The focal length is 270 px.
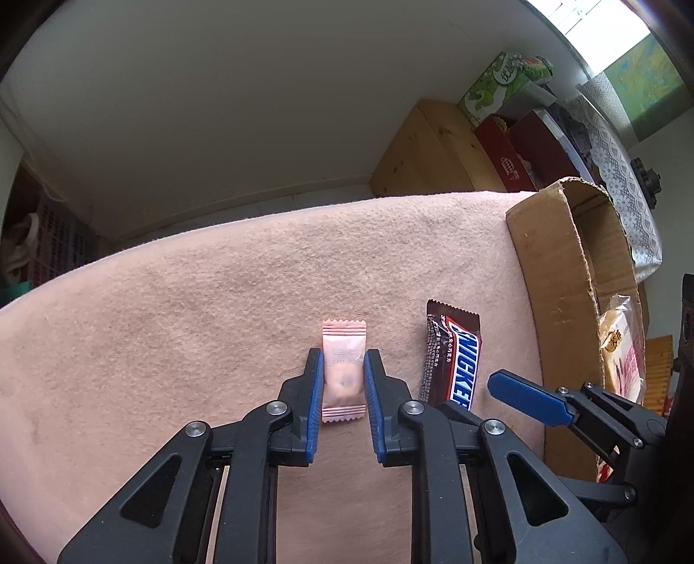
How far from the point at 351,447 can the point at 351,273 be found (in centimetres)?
9.0

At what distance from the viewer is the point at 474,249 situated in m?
0.16

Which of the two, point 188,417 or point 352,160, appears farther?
point 352,160

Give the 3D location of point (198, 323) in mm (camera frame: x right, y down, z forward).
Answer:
(-67, 16, 112)

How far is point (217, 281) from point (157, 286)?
1.31 inches

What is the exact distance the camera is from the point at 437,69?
1.476 feet

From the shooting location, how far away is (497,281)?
0.16 meters

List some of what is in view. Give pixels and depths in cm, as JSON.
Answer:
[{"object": "pink wrapped candy", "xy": [343, 373], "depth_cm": 12.0}, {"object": "wooden cabinet", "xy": [434, 152], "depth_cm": 59.7}]

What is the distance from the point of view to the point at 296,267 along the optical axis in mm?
130

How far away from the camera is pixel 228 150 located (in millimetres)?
555

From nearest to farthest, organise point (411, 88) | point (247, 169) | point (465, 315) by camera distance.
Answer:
1. point (465, 315)
2. point (411, 88)
3. point (247, 169)

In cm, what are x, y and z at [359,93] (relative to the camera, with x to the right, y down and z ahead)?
(4.2, -45.9, 50.3)

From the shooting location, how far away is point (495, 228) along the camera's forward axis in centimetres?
17.4

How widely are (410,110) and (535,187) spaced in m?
0.39

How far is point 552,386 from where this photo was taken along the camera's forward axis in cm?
14.8

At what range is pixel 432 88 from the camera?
1.722 ft

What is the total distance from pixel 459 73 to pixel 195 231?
2.398 feet
